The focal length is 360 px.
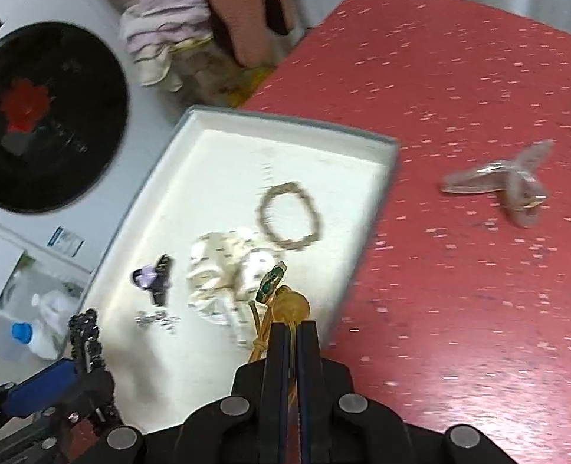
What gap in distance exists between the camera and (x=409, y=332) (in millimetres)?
229

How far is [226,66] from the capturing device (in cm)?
106.7

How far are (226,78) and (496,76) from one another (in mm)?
957

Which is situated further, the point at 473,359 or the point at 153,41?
the point at 153,41

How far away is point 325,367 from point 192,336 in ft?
0.662

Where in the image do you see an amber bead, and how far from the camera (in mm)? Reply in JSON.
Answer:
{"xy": [292, 306], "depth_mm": 128}

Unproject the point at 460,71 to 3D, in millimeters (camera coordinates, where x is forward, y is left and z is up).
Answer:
(307, -174, 162)

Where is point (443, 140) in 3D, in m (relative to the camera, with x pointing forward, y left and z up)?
(0.281, -0.133, 0.079)

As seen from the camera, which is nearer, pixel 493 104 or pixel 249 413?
pixel 249 413

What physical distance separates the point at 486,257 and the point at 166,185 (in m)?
0.291

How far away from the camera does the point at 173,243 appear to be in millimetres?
315

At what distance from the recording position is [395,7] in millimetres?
377

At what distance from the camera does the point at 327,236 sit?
0.273 meters

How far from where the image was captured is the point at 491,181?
24.0 cm

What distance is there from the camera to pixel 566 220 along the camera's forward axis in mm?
219

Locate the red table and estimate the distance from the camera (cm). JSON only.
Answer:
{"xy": [505, 342], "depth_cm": 20.3}

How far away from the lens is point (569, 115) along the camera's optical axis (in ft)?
0.819

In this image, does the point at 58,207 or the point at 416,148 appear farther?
the point at 58,207

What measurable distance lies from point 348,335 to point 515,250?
13.8 cm
